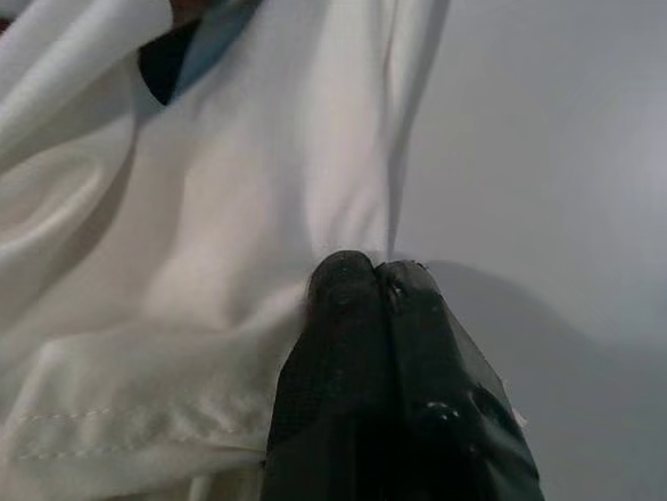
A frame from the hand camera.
true distance the white fabric at <194, 253> to the spot at pixel <130, 378> = 1.1 inches.
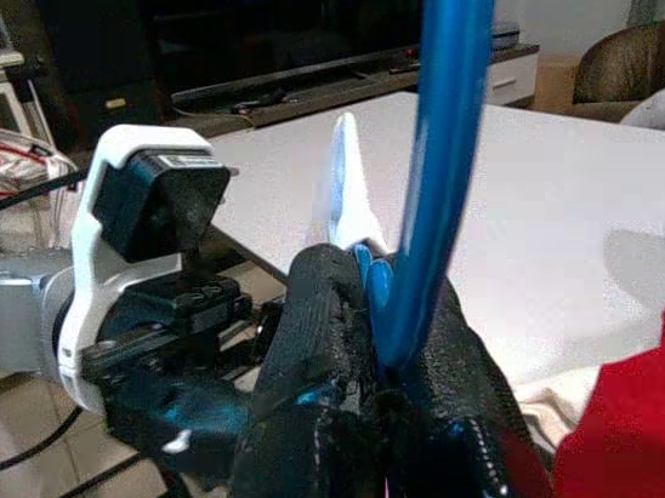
true distance the spot at pixel <236, 428> to the spot at pixel <470, 29> = 4.3 inches.
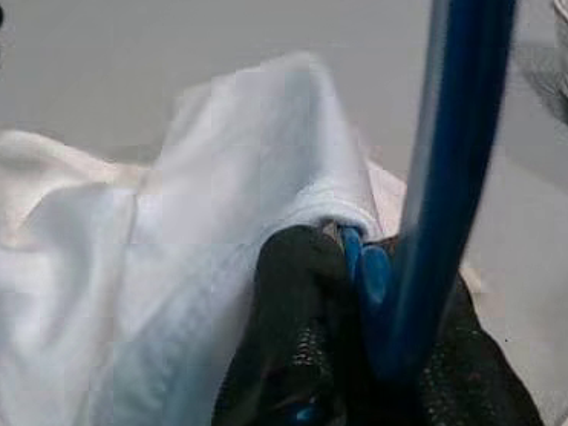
true distance the spot at pixel <340, 327> to the spot at pixel <224, 271> = 2.0 inches.
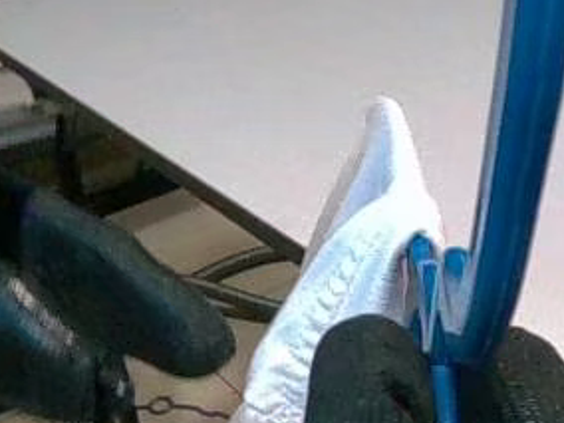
true distance the spot at pixel <271, 378> to the spot at pixel <82, 374> = 1.3 inches.
